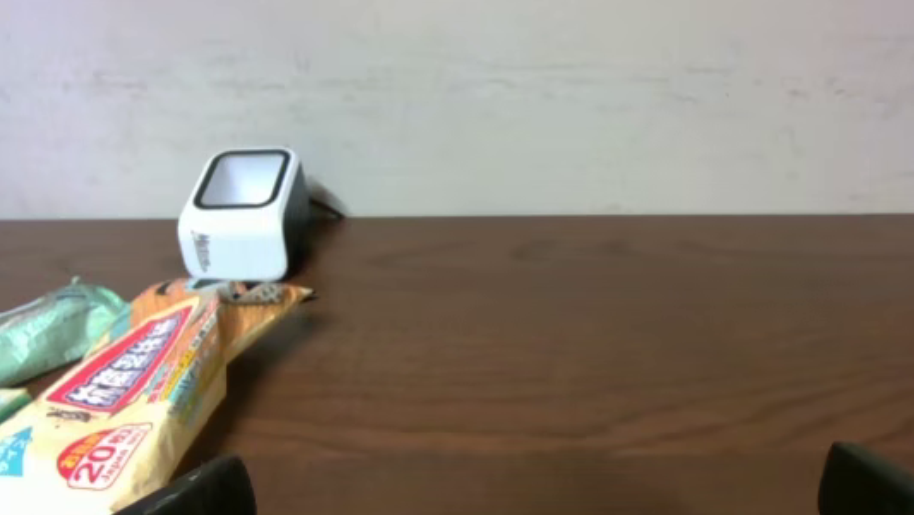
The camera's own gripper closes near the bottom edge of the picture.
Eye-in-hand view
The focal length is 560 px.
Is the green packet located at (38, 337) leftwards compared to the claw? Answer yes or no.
Yes.
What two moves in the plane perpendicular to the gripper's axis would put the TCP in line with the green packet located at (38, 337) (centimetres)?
33.0 centimetres to the left, 10.5 centimetres down.
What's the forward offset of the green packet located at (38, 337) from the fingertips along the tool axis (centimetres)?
25.2 centimetres.
